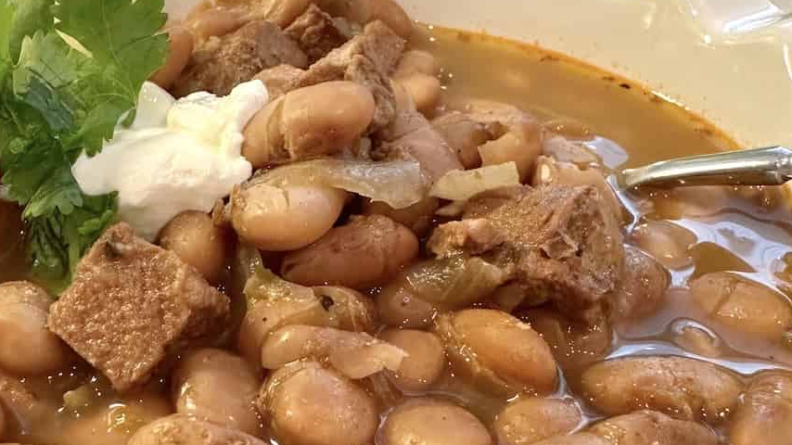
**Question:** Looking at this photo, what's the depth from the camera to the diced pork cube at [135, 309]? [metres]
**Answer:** about 0.192 m

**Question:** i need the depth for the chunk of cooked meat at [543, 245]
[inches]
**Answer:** about 7.9 in

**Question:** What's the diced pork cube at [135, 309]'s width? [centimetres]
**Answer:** about 2.0 cm

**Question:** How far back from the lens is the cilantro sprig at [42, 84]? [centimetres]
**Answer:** about 20.3 cm

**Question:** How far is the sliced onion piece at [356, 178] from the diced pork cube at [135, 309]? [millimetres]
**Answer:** about 33 mm

